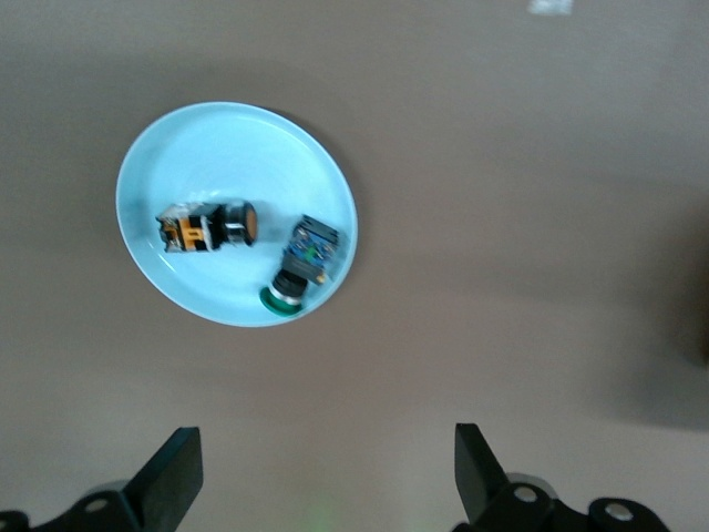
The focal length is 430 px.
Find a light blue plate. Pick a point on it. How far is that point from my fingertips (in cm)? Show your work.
Where the fingertips would meet: pixel (330, 433), depth: about 16.4 cm
Light blue plate: pixel (217, 152), depth: about 32.5 cm
Forward = object depth - fingertip depth = 32.5 - 16.4 = 16.1 cm
Right of the fingertips: about -9.6 cm
Down from the fingertips: about -15.2 cm
Total distance = sqrt(forward^2 + right^2 + down^2) = sqrt(16.1^2 + (-9.6)^2 + (-15.2)^2) = 24.1 cm
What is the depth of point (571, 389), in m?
0.43
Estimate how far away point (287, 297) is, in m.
0.35
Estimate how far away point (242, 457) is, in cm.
48.0
